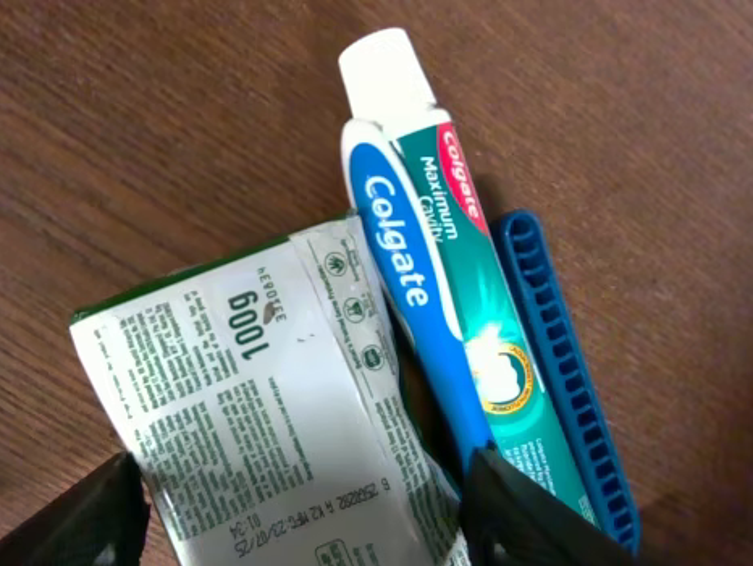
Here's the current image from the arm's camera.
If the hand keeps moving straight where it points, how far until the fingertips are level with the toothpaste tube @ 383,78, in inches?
2 in
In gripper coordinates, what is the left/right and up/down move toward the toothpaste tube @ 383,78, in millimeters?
right: 16 mm, then up: 64 mm
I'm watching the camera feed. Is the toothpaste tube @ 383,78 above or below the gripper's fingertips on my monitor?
above
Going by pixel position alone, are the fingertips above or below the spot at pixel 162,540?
above
